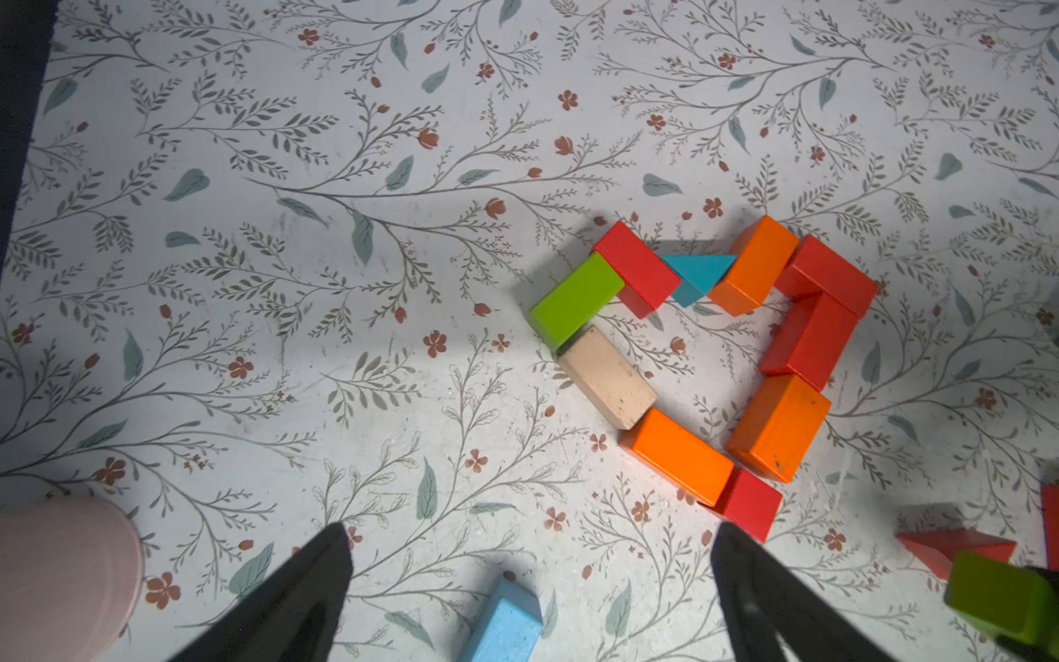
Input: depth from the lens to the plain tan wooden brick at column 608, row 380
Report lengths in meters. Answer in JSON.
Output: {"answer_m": 0.232}
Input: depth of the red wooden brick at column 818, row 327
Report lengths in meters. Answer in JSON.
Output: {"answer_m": 0.249}
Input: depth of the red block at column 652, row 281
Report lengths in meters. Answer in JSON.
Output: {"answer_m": 0.248}
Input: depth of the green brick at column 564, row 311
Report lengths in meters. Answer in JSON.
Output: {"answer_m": 0.238}
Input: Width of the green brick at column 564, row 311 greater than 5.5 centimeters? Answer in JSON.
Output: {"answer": false}
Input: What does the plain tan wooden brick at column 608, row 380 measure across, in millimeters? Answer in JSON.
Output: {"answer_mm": 33}
